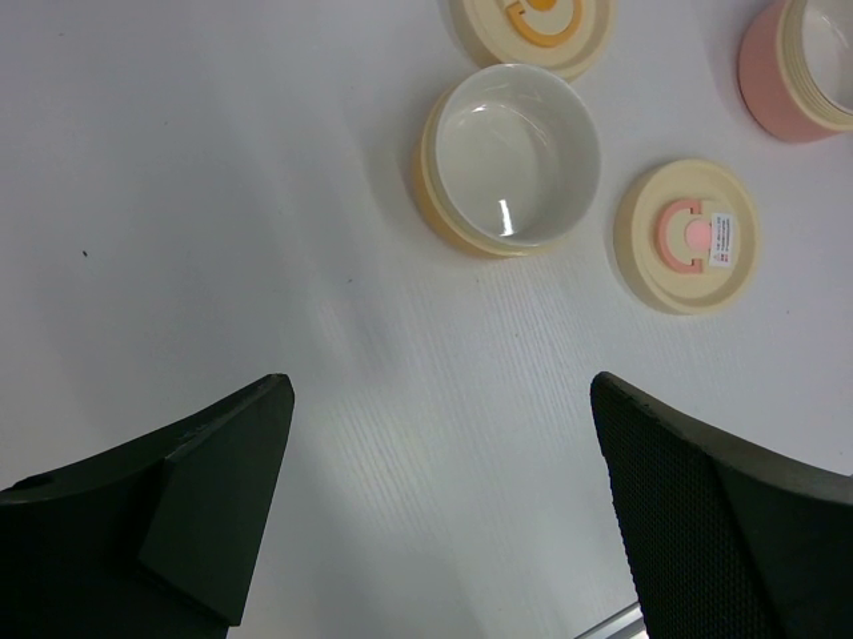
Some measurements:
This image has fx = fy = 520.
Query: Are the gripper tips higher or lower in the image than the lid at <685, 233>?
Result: In the image, the gripper tips appear lower than the lid at <685, 233>.
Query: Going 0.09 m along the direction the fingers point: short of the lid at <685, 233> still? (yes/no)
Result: yes
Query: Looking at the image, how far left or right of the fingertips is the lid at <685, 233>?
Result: 181 mm right or so.
